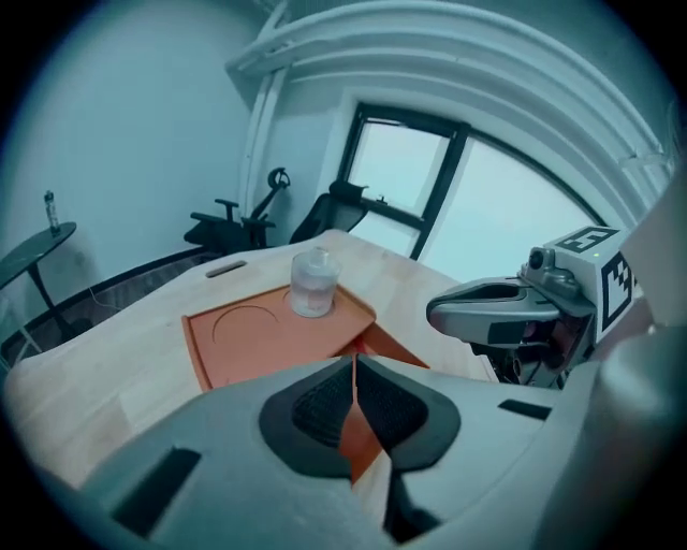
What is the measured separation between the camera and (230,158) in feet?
4.146

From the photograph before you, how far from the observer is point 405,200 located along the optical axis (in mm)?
1285

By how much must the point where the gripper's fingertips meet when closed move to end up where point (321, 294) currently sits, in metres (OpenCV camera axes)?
(-0.043, -0.028, 0.098)

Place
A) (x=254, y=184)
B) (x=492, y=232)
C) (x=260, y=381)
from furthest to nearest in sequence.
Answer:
(x=254, y=184) → (x=492, y=232) → (x=260, y=381)

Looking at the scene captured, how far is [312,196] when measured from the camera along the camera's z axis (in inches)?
50.16

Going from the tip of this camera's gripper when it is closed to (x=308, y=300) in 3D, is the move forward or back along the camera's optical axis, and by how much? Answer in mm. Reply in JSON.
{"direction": "forward", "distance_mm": 98}

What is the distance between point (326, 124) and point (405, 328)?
151.1 cm

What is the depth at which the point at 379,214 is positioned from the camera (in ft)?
4.557

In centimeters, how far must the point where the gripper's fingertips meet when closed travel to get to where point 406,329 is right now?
30.1

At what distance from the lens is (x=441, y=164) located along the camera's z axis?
101.6cm

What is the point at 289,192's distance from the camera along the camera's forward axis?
1.365m

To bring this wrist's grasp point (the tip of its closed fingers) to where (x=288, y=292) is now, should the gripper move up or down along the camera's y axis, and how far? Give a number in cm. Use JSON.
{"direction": "up", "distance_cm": 2.5}

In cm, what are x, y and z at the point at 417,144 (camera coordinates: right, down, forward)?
(56.0, -107.7, 107.0)

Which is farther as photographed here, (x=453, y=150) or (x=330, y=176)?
(x=330, y=176)

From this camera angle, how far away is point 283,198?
4.630ft

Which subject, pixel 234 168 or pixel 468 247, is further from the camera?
pixel 234 168

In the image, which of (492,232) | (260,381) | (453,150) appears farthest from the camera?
(492,232)

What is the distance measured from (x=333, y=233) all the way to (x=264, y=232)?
0.622 metres

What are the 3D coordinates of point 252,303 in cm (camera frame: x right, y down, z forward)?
(-13.7, 4.1, 21.1)

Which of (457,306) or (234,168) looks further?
(234,168)

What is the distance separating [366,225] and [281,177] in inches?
33.87

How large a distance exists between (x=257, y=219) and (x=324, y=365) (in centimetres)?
123.7

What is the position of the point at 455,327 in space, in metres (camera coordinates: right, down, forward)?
(0.085, 0.041, 0.113)

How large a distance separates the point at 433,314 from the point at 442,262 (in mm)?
1402

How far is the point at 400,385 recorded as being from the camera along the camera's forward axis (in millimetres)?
66

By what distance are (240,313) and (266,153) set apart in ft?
6.144

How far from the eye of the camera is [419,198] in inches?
48.32
